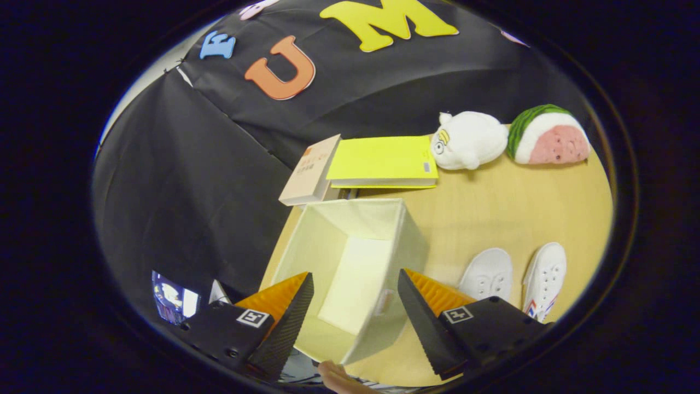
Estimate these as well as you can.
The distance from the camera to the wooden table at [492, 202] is 28.1 centimeters.
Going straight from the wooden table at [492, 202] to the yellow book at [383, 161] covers 27.6 centimeters.
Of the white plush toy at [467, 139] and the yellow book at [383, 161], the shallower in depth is the white plush toy.
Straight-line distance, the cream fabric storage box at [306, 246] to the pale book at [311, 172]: 26.5 centimeters.
